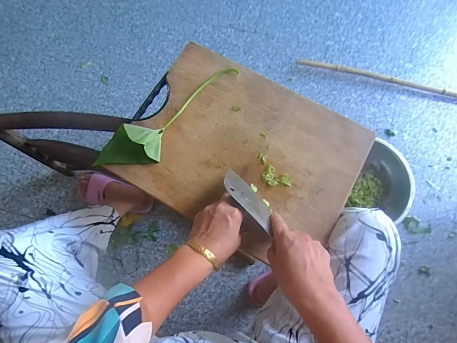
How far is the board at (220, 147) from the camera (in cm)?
51.3
